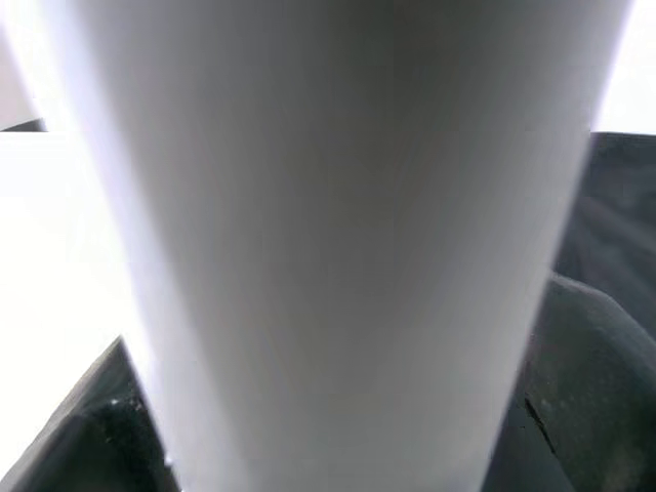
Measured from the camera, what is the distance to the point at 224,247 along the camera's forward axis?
0.049 meters

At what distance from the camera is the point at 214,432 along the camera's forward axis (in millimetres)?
64

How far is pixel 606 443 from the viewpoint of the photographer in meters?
0.061

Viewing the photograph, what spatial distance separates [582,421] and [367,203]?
0.170 ft

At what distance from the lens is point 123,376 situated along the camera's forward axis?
62 mm

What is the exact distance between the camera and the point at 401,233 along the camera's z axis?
1.78 inches

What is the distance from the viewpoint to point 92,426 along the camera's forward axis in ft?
0.190

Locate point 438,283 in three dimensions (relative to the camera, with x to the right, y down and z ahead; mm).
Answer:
(13, 5, 49)

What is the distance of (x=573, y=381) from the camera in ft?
0.213

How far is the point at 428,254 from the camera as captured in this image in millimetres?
47

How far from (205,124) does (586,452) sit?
0.237ft

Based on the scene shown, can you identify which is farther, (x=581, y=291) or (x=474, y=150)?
(x=581, y=291)

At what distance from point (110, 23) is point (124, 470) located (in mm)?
63

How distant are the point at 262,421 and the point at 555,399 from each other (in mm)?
48

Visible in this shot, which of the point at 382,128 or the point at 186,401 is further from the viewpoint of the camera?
the point at 186,401

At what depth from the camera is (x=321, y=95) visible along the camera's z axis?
4.0 centimetres

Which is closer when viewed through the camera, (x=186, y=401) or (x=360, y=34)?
(x=360, y=34)

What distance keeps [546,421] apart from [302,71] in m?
0.069

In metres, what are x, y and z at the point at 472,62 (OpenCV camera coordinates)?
(0.014, -0.017, 0.040)

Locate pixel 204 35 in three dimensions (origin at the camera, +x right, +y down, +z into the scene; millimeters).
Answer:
(-11, -19, 38)
